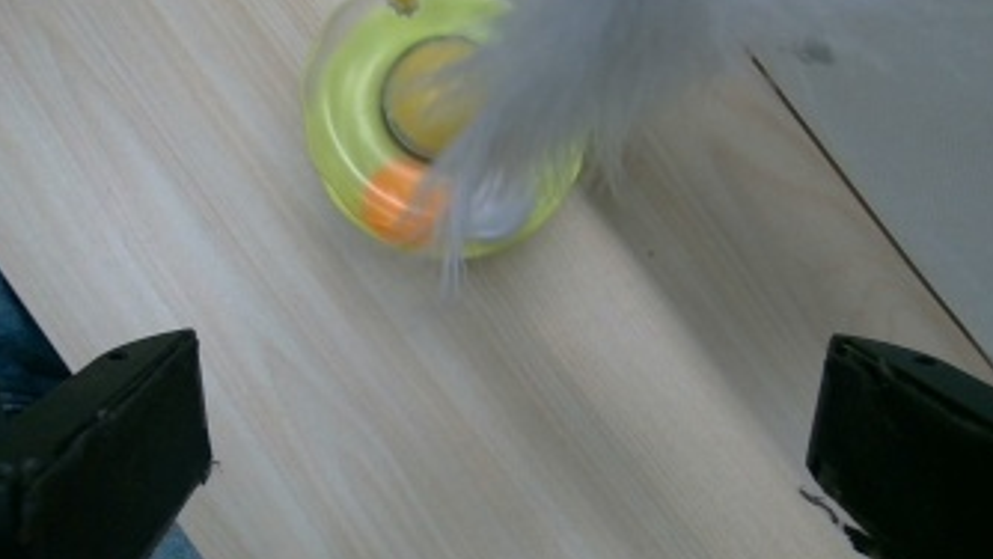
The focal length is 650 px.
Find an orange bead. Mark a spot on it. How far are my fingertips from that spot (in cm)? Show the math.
Where the fingertips would meet: at (502, 352), depth ~ 11.2 cm
Orange bead: at (402, 212), depth ~ 18.8 cm
Forward = object depth - fingertip depth = 18.8 - 11.2 = 7.6 cm
Right of the fingertips ~ -2.3 cm
Down from the fingertips ~ -3.6 cm
Distance = sqrt(forward**2 + right**2 + down**2) = sqrt(7.6**2 + (-2.3)**2 + (-3.6)**2) = 8.7 cm
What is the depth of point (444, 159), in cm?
18.5
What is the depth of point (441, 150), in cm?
18.5
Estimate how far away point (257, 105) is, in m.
0.242
